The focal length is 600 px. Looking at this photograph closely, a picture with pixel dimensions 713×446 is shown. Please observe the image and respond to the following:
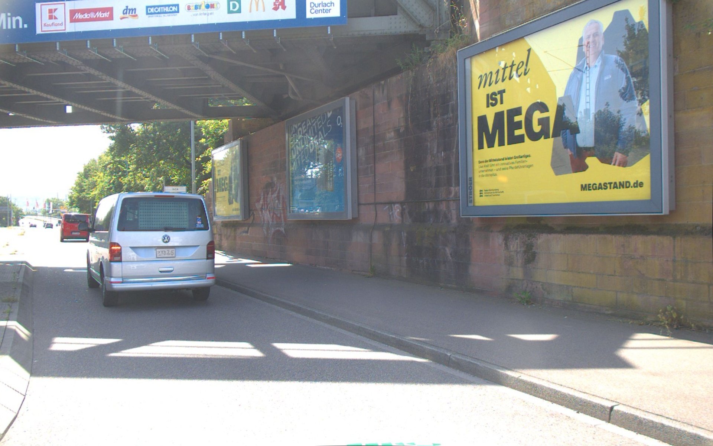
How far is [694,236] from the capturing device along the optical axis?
722 centimetres

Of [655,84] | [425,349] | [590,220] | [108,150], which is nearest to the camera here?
[425,349]

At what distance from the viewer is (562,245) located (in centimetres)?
896

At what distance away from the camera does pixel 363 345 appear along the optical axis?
23.9ft

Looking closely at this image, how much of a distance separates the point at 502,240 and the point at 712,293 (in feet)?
11.5

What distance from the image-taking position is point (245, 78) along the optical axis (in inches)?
688

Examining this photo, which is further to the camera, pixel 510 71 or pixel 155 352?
pixel 510 71

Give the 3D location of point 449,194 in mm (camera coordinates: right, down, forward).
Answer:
(1565, -425, 10830)

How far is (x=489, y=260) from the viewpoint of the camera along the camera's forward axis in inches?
408

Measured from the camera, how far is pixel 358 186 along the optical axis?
47.1 feet

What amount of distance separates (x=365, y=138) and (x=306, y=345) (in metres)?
7.45

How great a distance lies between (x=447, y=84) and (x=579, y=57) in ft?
9.53

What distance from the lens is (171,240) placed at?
9.83 meters

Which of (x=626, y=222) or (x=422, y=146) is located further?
(x=422, y=146)

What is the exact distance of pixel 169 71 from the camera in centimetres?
1645

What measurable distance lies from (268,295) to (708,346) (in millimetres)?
7324

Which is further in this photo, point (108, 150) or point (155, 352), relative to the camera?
point (108, 150)

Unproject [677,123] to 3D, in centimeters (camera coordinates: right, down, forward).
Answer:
(393, -114, 747)

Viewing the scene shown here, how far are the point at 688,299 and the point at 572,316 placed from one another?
146 centimetres

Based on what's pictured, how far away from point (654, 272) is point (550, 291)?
1776 mm

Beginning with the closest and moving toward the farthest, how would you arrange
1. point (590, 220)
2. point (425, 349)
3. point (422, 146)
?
point (425, 349)
point (590, 220)
point (422, 146)

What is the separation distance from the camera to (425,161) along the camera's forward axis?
12.0 meters

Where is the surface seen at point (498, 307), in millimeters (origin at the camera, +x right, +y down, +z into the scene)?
(2124, 1300, 9337)
